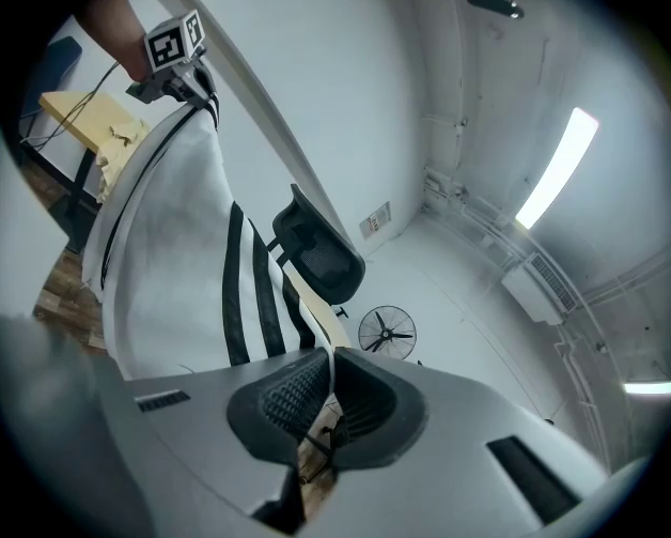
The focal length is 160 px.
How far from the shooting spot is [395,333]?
2.112 m

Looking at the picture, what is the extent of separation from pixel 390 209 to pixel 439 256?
122.4cm

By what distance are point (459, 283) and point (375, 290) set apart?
1.441 meters

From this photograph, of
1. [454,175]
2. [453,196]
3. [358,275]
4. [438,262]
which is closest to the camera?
[358,275]

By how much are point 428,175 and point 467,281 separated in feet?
6.007

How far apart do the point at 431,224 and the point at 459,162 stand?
1.350 meters

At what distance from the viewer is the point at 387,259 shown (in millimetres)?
2854

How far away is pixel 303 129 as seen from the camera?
1017mm

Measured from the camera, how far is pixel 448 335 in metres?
2.093

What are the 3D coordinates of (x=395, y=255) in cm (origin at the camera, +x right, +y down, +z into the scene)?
(109.7, -25.3, 283.2)

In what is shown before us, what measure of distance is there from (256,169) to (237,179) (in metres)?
0.184

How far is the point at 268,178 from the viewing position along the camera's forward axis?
1.296 metres

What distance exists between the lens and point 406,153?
1.665 m

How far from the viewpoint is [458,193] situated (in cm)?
164.7

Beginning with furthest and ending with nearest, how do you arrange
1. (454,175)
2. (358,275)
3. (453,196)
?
1. (453,196)
2. (454,175)
3. (358,275)

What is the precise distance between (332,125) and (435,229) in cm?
254.3

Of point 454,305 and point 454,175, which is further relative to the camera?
point 454,305

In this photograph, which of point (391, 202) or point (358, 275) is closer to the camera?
point (358, 275)

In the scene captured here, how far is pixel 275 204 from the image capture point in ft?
4.974

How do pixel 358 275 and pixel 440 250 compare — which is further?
pixel 440 250

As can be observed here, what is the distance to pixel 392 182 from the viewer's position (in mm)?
1927

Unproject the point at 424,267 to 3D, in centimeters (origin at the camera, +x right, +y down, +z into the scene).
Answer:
(153.4, -1.9, 257.7)

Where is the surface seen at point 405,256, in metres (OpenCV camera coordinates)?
(1.254, -0.231, 2.761)
